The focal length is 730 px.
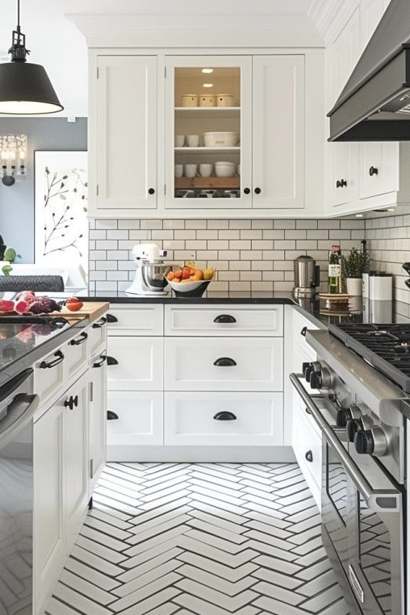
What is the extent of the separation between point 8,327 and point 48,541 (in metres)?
0.78

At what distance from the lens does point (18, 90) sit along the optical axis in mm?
3005

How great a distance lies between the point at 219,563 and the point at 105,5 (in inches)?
117

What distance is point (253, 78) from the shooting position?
4.26m

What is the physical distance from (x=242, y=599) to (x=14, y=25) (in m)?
3.53

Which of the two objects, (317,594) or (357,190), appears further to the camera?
(357,190)

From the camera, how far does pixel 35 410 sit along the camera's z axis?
1928mm

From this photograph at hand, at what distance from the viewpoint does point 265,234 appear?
4632mm

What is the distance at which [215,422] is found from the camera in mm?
4084

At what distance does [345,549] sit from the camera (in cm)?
217

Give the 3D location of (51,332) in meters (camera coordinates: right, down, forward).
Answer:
(-0.49, 0.08, 2.33)

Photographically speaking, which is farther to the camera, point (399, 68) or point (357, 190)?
point (357, 190)

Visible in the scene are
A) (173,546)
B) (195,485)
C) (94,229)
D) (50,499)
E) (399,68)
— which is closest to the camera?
(399,68)

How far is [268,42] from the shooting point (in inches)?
167

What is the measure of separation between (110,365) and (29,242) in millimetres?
4962

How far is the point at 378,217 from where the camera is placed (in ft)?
14.0

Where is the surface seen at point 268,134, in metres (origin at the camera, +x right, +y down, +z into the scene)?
(0.38, -1.03, 4.29)

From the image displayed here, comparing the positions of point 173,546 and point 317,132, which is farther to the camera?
point 317,132

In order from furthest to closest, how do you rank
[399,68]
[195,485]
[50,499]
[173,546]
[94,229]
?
[94,229] → [195,485] → [173,546] → [50,499] → [399,68]

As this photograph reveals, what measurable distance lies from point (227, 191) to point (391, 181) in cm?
168

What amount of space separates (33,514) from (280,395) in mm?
2208

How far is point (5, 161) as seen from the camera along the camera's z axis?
8.47 m

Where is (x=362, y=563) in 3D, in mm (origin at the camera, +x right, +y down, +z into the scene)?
(417, 677, 1929)
